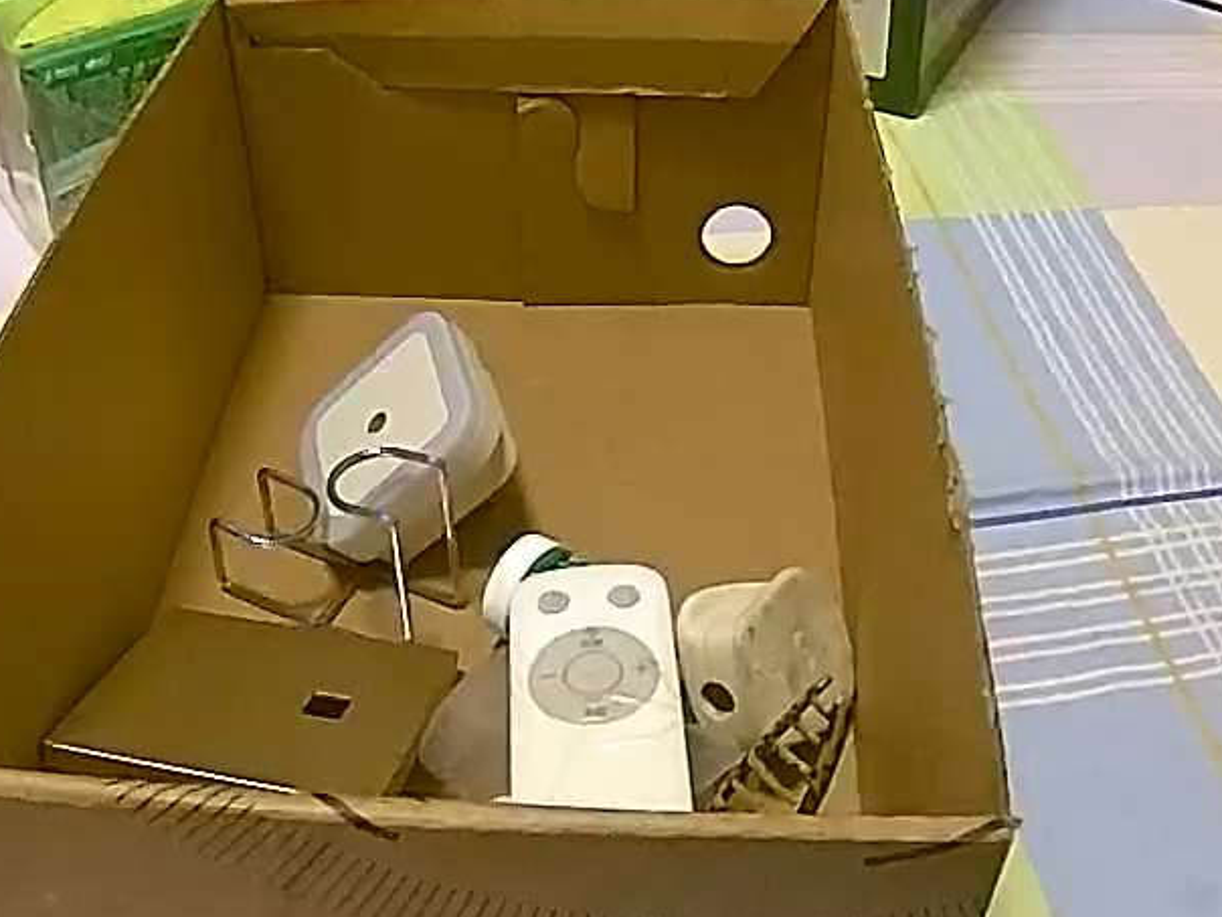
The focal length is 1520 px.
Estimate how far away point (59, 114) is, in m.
0.53
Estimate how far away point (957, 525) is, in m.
0.28
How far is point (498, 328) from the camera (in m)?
0.55
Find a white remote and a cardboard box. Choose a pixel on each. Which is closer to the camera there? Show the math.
White remote: at (593, 642), depth ≈ 37.3 cm
Cardboard box: at (334, 167), depth ≈ 52.4 cm
Comparison: 37.3 < 52.4
Closer: white remote
